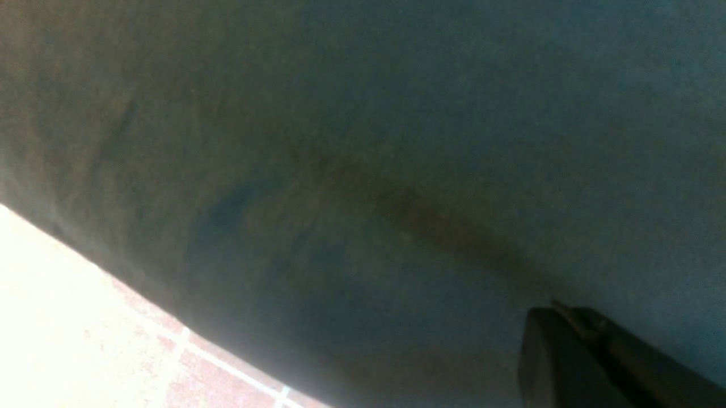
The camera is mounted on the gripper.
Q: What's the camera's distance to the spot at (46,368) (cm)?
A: Close to 22.4 cm.
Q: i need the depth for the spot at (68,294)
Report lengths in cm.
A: It's roughly 21.6 cm from the lens.
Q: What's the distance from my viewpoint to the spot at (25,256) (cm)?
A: About 21.8 cm.
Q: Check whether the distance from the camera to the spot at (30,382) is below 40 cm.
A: Yes
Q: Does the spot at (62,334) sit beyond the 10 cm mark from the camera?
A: Yes
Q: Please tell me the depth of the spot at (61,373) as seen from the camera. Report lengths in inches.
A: Depth: 8.8 in.
